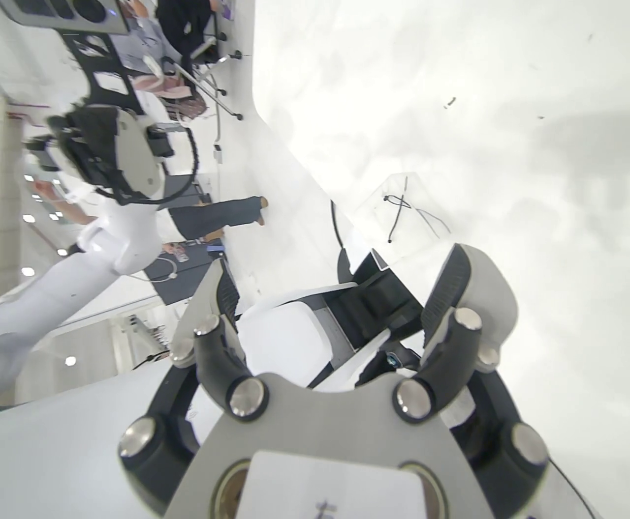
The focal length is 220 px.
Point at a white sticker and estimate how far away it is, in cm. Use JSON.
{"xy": [283, 485], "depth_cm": 4.5}
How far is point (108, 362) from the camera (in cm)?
429.5
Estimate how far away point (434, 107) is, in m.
0.231
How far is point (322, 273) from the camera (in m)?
1.810
